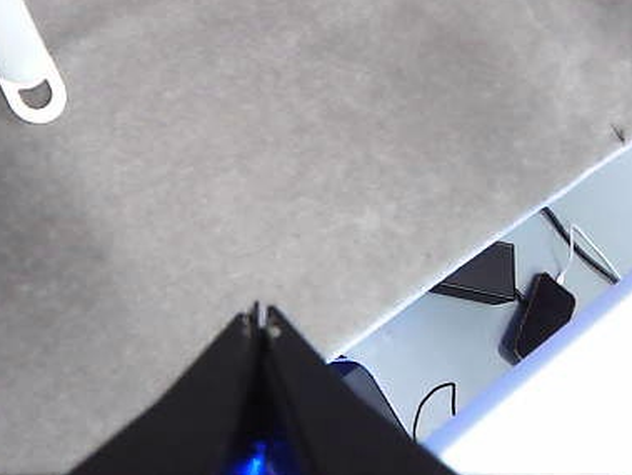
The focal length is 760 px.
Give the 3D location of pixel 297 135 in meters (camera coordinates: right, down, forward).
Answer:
(-0.007, -0.040, 0.293)

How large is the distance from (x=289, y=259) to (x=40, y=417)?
100mm

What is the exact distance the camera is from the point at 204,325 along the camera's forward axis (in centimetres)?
26.1

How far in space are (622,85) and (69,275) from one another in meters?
0.277

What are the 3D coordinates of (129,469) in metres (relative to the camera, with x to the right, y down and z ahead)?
(-0.020, 0.024, 0.081)

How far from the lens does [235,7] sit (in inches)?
11.58

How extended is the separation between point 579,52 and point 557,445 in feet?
0.598

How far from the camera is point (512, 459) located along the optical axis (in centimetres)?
29.9

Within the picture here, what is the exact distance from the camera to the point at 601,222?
1367mm

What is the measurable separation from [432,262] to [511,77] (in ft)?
0.332

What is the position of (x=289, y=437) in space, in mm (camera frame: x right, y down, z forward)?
(-3, 24, 92)

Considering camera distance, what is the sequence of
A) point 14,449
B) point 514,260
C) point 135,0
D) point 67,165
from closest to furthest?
1. point 14,449
2. point 67,165
3. point 135,0
4. point 514,260

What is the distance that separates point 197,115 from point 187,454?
0.207 m

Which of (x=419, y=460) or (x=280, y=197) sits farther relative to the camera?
(x=280, y=197)

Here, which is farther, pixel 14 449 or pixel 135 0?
pixel 135 0

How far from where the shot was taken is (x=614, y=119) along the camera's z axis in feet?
1.208

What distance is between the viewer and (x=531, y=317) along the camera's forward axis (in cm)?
125.0

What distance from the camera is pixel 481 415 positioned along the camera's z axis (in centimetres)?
30.1

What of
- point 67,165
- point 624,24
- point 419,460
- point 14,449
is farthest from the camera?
point 624,24

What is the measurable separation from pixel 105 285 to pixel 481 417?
0.150 m

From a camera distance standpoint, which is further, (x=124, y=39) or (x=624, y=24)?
(x=624, y=24)

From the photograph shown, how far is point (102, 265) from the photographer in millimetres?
250

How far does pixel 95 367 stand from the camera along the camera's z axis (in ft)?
0.797
